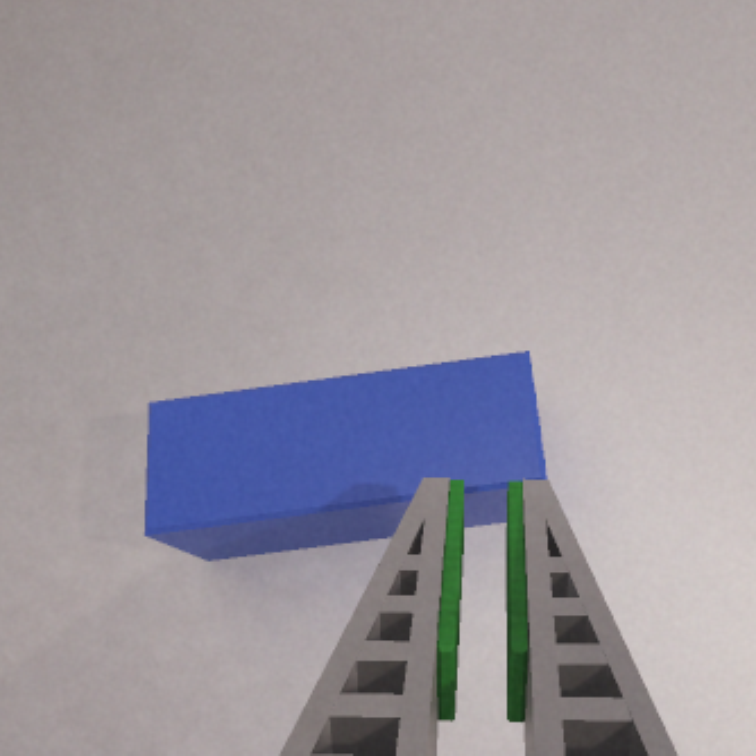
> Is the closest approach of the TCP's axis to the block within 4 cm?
yes
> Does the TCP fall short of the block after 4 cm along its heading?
no
